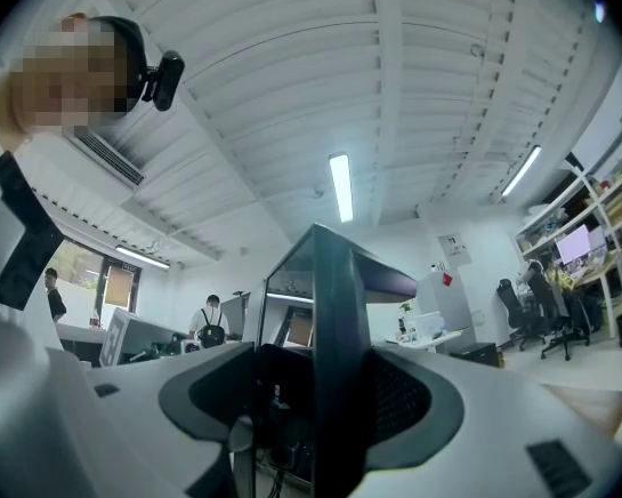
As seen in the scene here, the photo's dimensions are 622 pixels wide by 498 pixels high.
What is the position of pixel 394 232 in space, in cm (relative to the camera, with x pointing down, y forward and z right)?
(-31.0, 295.2, 151.1)

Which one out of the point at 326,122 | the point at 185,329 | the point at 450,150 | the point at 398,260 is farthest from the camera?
the point at 185,329

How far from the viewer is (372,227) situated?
309.6 centimetres

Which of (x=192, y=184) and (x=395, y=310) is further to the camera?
(x=395, y=310)

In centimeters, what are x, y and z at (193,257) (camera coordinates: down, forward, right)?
(18.1, 362.6, -281.2)

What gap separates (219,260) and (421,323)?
3.907 meters

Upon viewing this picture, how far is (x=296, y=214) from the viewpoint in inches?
111.01

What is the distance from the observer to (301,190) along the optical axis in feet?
6.860

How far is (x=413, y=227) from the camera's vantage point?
289.6 cm

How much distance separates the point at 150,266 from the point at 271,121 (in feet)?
14.222

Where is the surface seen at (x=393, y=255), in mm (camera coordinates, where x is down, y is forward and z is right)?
(98, 2786, 1407)

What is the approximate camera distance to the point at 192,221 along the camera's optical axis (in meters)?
2.509

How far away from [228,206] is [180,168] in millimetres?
870

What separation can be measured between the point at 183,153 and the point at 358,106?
6.119ft

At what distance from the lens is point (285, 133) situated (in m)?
1.561

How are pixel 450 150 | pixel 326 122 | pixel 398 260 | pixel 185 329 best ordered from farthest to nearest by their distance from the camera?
pixel 185 329 → pixel 398 260 → pixel 450 150 → pixel 326 122

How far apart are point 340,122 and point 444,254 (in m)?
2.484

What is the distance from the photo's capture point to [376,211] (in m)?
2.816

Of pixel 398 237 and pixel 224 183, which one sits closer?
pixel 224 183

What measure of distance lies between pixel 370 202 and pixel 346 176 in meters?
1.268

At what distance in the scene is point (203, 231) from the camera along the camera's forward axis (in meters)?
2.840

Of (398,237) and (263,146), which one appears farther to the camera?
(398,237)

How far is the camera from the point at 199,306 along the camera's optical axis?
3.269 metres
